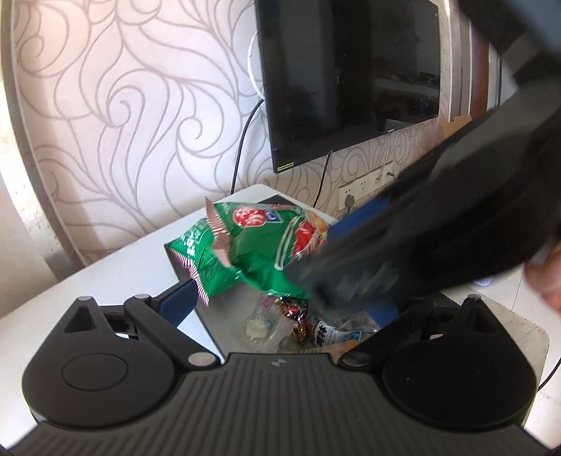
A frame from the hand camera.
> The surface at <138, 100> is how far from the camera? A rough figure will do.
39cm.
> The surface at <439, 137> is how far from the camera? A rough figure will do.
124cm.
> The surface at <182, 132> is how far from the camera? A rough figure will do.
47cm.
